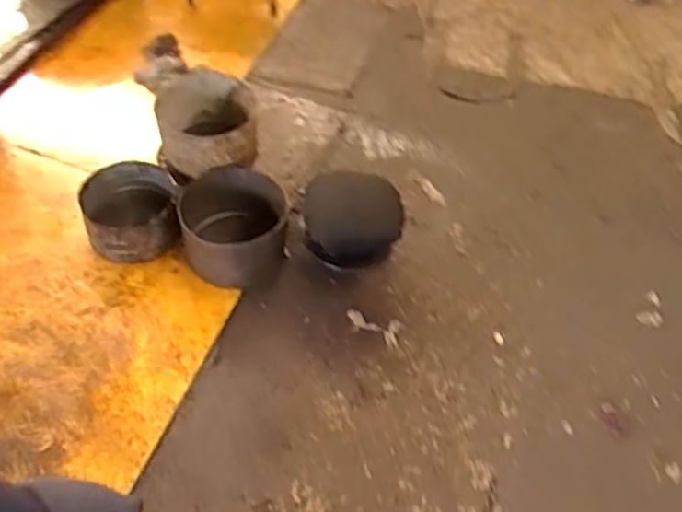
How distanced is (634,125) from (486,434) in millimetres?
1192

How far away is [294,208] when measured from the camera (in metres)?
1.861

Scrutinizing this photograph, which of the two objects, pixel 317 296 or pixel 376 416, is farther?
pixel 317 296

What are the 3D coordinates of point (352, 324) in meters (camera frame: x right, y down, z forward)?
(0.030, 0.172, 1.627)

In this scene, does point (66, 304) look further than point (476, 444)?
Yes

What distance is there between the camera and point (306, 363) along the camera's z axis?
1549mm

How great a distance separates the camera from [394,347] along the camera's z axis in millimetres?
1607

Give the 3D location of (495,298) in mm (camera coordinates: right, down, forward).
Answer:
(409, 113, 1716)

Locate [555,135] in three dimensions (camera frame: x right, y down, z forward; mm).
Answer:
(689, -386, 2084)

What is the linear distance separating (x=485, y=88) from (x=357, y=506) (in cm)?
146.6

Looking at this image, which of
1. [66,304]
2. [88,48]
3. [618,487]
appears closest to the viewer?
[618,487]

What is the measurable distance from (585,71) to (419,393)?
4.554ft

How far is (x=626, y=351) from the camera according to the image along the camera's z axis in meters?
1.638

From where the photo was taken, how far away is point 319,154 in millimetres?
1990

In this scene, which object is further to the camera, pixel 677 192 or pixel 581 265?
pixel 677 192

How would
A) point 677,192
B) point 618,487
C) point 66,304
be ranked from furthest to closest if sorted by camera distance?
point 677,192
point 66,304
point 618,487

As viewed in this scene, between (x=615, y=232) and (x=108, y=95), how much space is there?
6.012 feet

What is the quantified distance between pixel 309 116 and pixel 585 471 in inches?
50.71

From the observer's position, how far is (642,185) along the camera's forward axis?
1978 millimetres

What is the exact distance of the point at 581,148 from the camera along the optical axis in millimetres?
2045

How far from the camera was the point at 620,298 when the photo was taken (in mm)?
1717

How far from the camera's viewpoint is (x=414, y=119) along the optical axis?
2.104m

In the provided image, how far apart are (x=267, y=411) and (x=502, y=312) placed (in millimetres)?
660
